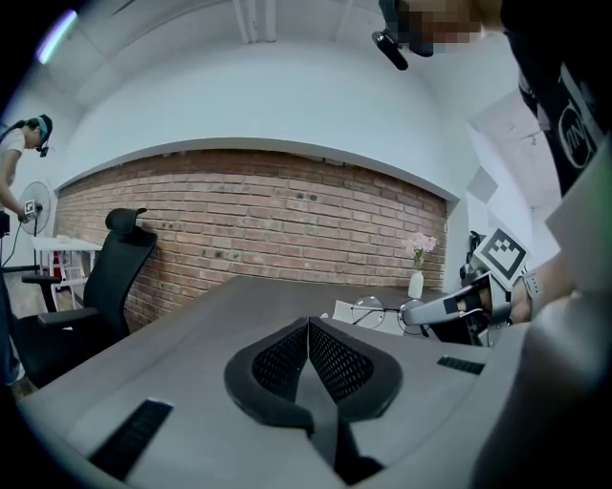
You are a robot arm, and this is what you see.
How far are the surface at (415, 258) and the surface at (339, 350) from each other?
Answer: Best guess: 678 millimeters.
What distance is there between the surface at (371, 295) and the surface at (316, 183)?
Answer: Roughly 634 millimeters in a straight line.
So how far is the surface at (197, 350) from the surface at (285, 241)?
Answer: Around 599 millimeters.
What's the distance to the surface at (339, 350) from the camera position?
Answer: Maybe 72 millimeters.
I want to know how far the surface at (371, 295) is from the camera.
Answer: Maybe 587 millimeters.
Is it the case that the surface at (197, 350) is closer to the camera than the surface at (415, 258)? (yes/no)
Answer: Yes
